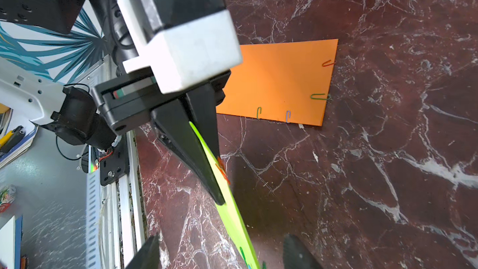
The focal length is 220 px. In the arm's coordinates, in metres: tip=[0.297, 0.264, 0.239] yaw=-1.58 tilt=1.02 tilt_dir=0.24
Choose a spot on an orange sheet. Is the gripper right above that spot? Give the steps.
Orange sheet: pixel (282, 74)
Spot straight below the gripper: (291, 252)
Gap right in the image ~ 0.023 m (measured in the arm's xy plane; from this camera angle, the point appears left of the landing spot)
Gap up in the image ~ 0.253 m
Image right, in the arm's axes = (cos(yaw), sin(yaw)) = (cos(-1.58), sin(-1.58)) = (-0.009, -1.000)
Image up, in the arm's axes = (-sin(yaw), cos(yaw)) = (1.000, -0.009)
Move = gap right * image right + gap up * image up = 0.023 * (-0.009, -1.000) + 0.253 * (1.000, -0.009) = (0.253, -0.025) m
New position = tip + move = (0.297, 0.264) + (0.253, -0.025) = (0.550, 0.239) m
Length of the move = sqrt(0.253**2 + (-0.025)**2) = 0.254 m
Lined up (within 0.02 m)? 0.254 >= 0.02, so no
